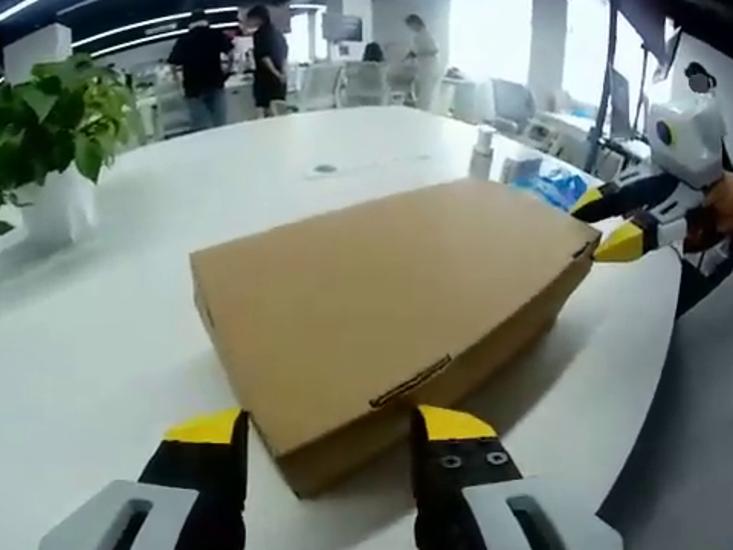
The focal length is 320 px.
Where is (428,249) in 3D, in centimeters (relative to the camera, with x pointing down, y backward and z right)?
(-1.5, -19.1, 3.7)

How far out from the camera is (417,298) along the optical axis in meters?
0.155

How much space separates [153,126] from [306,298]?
3260 millimetres

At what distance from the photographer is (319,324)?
0.455 ft

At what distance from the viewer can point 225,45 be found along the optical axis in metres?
1.947

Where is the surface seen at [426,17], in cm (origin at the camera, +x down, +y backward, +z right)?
(-457.8, -437.1, 124.0)

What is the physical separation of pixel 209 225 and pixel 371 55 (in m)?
3.186

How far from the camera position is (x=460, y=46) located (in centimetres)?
426.2

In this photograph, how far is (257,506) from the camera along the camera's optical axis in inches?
5.90

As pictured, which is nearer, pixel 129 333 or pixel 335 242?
pixel 335 242

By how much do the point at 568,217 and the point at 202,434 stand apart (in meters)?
0.305

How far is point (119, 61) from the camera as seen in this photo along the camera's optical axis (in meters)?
3.507

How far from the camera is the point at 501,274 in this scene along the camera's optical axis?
0.174 m

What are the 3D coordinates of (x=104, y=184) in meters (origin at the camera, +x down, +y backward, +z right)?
(-0.213, -0.546, -0.604)

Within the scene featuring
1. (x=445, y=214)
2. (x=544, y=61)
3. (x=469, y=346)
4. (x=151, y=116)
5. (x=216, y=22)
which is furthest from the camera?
(x=216, y=22)

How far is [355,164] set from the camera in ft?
1.961

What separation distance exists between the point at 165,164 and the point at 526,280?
76.5 centimetres

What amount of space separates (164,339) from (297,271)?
0.171 metres

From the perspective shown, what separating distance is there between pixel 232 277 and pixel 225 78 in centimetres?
281.5

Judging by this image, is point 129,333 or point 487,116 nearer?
point 129,333

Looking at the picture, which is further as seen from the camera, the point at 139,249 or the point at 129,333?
the point at 139,249

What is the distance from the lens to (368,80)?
2.710 metres

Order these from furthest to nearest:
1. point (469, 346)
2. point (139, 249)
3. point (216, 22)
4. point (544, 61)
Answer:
point (216, 22), point (544, 61), point (139, 249), point (469, 346)
